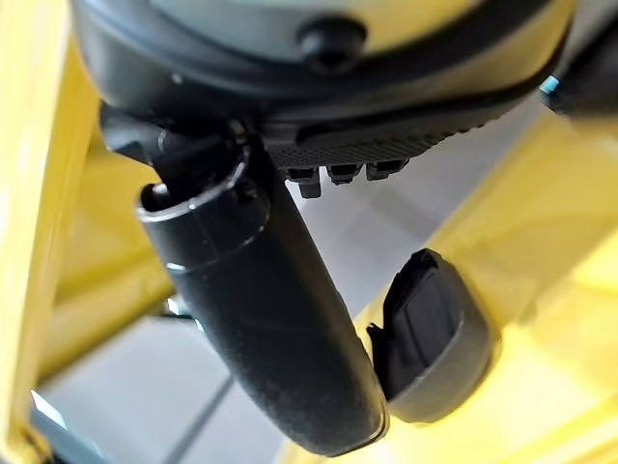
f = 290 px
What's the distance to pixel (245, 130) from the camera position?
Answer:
6.4 centimetres.
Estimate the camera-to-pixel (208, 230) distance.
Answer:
6.0 centimetres.
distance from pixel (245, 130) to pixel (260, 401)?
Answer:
6.8 centimetres.
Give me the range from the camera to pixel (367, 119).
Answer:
6.2 centimetres.
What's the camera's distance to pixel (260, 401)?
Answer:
7.7 centimetres.
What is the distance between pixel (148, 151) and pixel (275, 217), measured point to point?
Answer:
3.0 centimetres.
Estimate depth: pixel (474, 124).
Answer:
6.6 centimetres.
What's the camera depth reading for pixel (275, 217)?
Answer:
6.6 centimetres.
